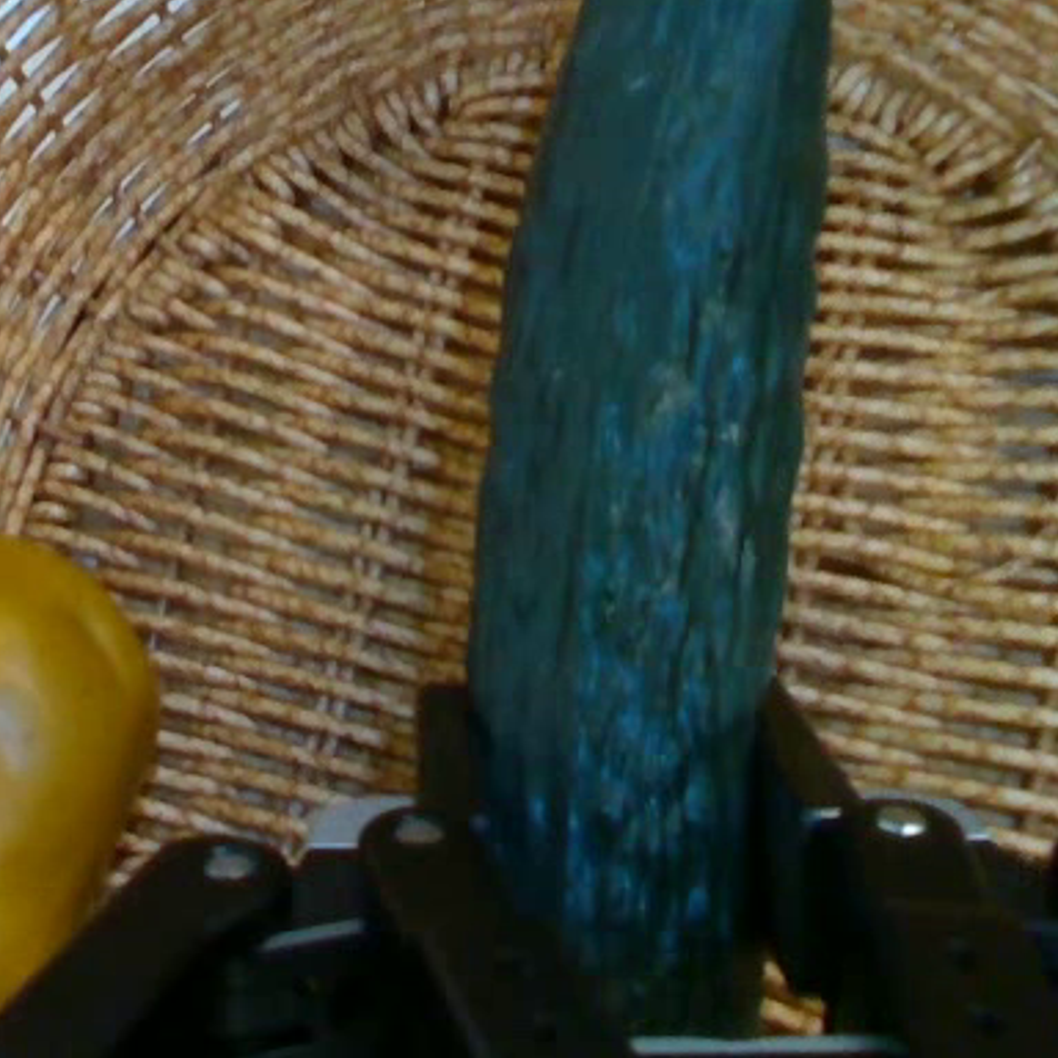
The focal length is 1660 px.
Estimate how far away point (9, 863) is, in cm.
19.5
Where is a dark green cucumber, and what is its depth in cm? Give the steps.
Pixel: (643, 461)
Edges: (491, 408), (799, 434)
Size in the image = √((799 − 491)² + (434 − 408)²) = 309 px
True size ≈ 2.9 cm
Distance = focal length × true size ÷ size in the image = 1660 × 2.9 ÷ 309 = 15.6 cm
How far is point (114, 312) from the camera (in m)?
0.26
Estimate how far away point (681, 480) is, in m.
0.15
